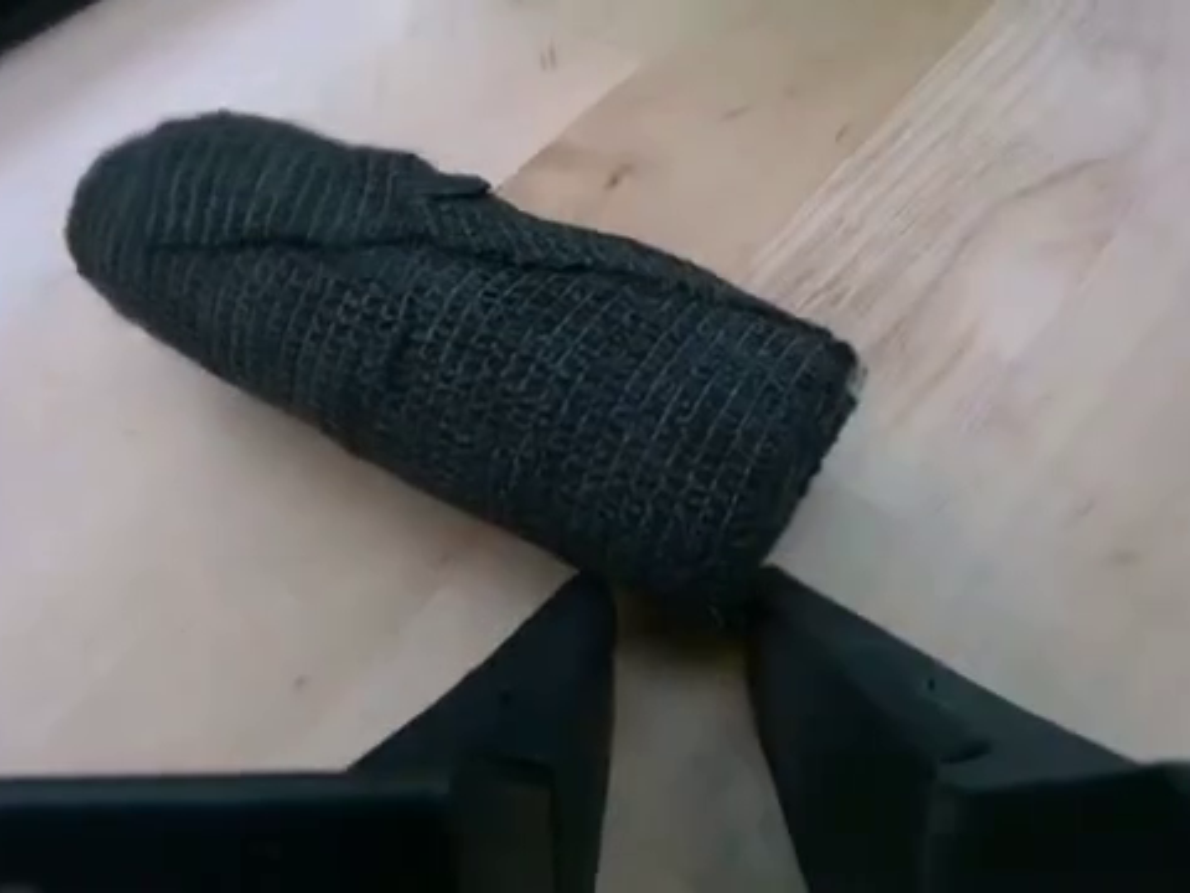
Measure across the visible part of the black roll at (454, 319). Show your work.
True span ≈ 3.6 cm
Opposite edges: (384, 464), (511, 205)
Span in the image = √((511 − 384)² + (464 − 205)²) = 288 px
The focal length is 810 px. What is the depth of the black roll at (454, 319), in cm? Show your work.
Distance from the camera = focal length × true span ÷ span in the image = 810 × 3.6 ÷ 288 = 10.1 cm
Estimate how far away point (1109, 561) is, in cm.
11.5
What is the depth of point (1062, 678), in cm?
10.8
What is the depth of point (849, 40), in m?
0.167
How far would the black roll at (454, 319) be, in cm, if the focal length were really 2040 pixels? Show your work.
Distance from the camera = focal length × true span ÷ span in the image = 2040 × 3.6 ÷ 288 = 25.5 cm
